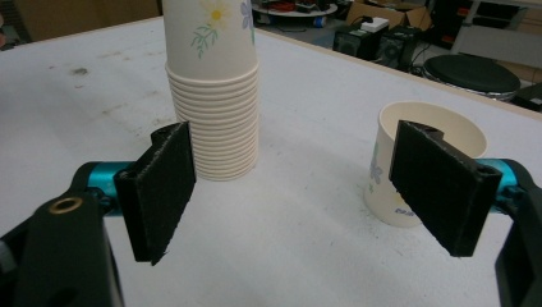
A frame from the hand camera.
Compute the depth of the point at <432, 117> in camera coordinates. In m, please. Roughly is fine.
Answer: about 0.22 metres
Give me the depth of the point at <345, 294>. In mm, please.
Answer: about 181 millimetres
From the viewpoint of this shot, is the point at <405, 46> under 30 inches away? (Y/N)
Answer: N
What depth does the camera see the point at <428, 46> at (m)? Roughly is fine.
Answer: about 2.28 metres
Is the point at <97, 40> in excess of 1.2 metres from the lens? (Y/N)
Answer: N
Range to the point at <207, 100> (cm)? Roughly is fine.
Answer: about 20 centimetres
